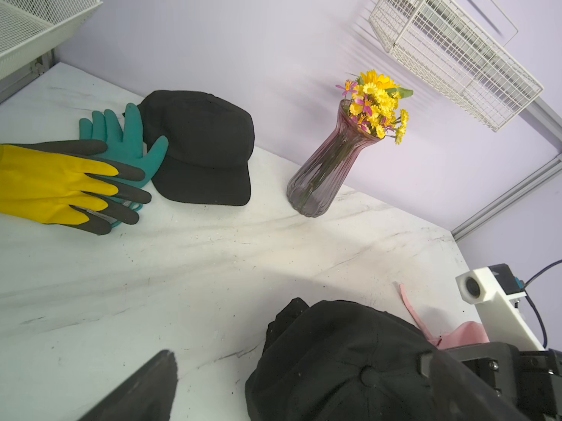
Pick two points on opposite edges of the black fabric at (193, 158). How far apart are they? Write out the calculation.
Real size ≈ 19.6 cm
Opposite edges: (192, 202), (197, 91)
Size in pixels = √((197 − 192)² + (202 − 91)²) = 111 px
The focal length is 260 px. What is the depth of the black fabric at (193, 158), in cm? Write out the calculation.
Distance = focal length × real size / size in pixels = 260 × 19.6 / 111 = 45.9 cm
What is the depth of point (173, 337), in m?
0.309
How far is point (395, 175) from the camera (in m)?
0.739
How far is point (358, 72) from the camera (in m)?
0.536
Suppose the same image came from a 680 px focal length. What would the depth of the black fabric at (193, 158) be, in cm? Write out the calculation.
Distance = focal length × real size / size in pixels = 680 × 19.6 / 111 = 120.1 cm
